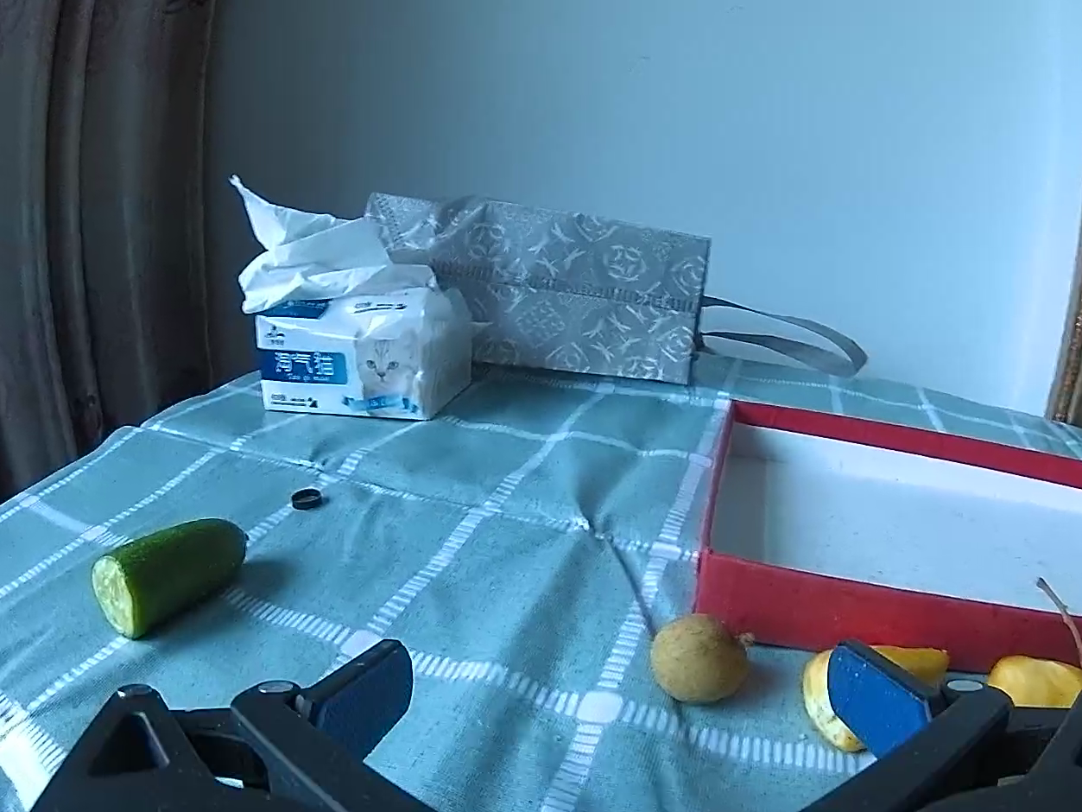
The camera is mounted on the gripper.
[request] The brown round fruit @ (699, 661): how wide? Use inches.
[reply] 1.2 inches
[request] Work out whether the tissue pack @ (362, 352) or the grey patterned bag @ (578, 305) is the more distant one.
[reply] The grey patterned bag
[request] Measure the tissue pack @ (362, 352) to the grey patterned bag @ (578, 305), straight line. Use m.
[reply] 0.180 meters
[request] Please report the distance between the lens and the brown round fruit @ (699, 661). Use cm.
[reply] 19.2 centimeters
